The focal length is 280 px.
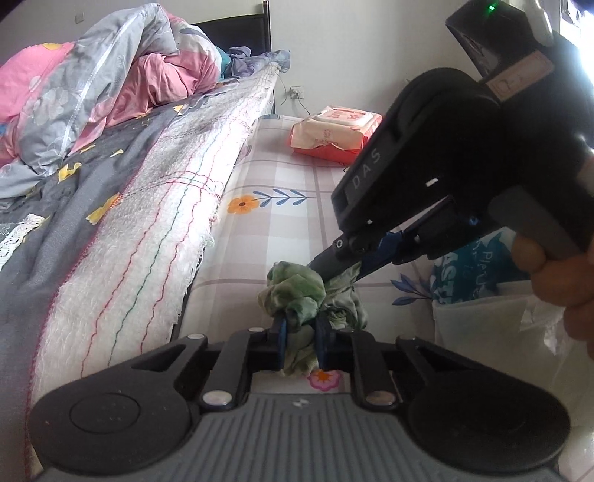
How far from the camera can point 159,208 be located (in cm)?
19.4

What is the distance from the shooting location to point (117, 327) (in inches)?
4.44

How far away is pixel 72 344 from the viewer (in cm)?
9.8

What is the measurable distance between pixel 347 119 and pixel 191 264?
33.0cm

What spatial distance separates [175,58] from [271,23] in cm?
104.5

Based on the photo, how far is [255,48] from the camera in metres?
1.37

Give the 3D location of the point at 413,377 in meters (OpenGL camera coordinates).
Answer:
(0.033, -0.036, -0.070)

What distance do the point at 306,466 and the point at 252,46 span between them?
6.252ft

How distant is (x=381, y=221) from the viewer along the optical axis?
114mm

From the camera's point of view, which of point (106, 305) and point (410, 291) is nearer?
point (106, 305)

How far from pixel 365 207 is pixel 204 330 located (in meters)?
0.14

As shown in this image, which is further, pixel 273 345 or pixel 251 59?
pixel 251 59

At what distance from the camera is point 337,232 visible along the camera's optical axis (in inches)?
10.71

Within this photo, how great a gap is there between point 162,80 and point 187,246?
0.83 metres

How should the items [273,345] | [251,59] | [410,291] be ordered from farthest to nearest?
1. [251,59]
2. [410,291]
3. [273,345]

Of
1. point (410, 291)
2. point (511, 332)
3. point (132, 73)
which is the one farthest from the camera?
point (132, 73)

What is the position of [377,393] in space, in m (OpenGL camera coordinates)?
(0.019, -0.035, -0.060)

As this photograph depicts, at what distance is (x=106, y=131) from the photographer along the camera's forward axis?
0.68m

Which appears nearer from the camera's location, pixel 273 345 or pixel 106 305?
pixel 273 345

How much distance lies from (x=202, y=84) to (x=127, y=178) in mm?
726

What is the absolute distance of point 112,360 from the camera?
0.10 m

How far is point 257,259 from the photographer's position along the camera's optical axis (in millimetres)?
237

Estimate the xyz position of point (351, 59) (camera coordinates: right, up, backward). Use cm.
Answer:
(34.3, 129.3, -150.1)
